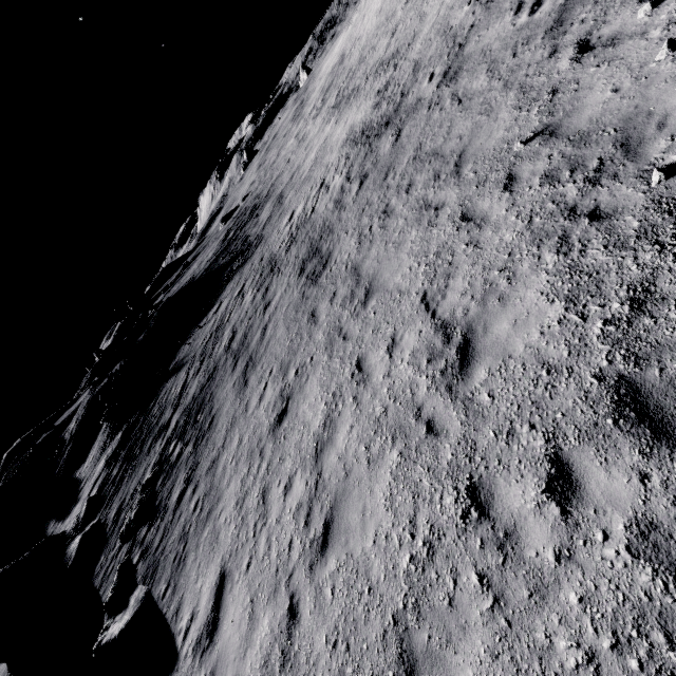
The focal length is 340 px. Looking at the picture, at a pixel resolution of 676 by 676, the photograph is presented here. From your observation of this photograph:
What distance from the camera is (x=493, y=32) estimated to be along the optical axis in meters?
11.0

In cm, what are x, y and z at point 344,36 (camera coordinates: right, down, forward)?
(128, -5626, 6306)

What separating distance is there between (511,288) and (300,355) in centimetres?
671

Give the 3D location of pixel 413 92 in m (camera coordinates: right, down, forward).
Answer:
(3.23, -10.52, 14.48)

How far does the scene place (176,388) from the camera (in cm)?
2042

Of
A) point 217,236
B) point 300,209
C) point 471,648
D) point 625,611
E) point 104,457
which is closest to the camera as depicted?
point 625,611

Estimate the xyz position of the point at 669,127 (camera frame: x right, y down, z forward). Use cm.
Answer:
(478, -304, 488)

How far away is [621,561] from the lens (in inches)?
126

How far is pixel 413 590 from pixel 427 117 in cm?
1365

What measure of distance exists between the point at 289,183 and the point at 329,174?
10902 mm

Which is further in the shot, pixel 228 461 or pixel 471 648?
pixel 228 461

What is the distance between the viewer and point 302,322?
1194 cm

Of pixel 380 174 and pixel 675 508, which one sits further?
pixel 380 174

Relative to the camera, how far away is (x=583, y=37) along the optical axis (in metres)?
7.33

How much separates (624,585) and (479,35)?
15649mm

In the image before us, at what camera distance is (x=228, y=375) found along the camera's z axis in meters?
15.1

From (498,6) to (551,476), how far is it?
1539 cm

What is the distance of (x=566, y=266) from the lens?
5.10 meters

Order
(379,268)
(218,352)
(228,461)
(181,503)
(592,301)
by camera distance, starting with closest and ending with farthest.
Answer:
(592,301) < (379,268) < (228,461) < (181,503) < (218,352)

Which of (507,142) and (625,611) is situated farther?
(507,142)

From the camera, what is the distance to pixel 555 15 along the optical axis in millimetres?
8594

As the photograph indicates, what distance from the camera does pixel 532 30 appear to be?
9.12 m

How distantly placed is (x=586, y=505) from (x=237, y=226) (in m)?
42.7
